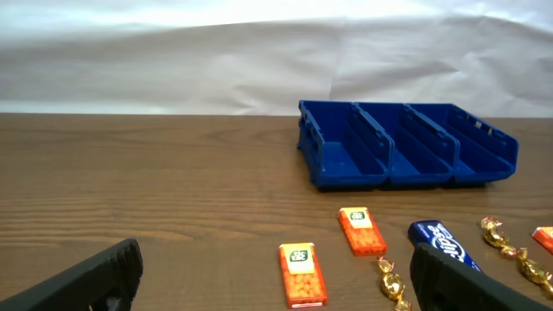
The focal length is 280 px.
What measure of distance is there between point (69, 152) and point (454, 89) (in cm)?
78.6

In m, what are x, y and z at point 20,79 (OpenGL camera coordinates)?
(-0.478, 0.148, -0.531)

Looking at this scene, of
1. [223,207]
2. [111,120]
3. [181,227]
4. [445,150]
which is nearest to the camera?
[181,227]

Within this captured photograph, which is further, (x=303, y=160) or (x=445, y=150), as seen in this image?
(x=303, y=160)

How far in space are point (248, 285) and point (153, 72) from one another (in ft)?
1.48

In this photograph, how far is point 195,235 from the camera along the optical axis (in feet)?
1.05

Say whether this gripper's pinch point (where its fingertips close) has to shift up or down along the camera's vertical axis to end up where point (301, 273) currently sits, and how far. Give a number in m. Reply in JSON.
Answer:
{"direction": "down", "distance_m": 0.082}

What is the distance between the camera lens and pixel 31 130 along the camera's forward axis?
1.653 ft

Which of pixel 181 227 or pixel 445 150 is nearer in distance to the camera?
pixel 181 227

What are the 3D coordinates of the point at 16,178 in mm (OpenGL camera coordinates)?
(-353, -31, -386)

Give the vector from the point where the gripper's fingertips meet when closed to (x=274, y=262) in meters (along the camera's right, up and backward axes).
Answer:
(0.004, -0.077, -0.201)

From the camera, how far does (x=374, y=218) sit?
36.4 centimetres

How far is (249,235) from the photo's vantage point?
0.33 metres

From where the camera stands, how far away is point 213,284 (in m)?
0.27

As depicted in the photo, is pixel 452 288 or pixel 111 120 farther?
pixel 111 120

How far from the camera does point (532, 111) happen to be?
2.309 ft

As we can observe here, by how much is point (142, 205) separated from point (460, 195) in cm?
45.3

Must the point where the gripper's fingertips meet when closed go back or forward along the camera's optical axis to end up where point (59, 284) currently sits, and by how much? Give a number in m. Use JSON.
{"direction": "back", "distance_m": 0.028}

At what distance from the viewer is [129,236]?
31.3 centimetres

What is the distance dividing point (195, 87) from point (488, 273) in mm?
544

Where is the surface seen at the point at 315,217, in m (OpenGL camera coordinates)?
(0.058, -0.078, -0.359)

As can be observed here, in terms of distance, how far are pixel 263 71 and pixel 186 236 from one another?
14.54 inches

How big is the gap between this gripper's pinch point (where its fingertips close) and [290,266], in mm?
205

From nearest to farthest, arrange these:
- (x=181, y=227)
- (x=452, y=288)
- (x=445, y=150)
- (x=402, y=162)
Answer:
(x=452, y=288) < (x=181, y=227) < (x=445, y=150) < (x=402, y=162)

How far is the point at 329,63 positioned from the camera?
570 millimetres

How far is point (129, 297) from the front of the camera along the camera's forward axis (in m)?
0.09

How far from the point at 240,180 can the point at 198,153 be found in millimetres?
105
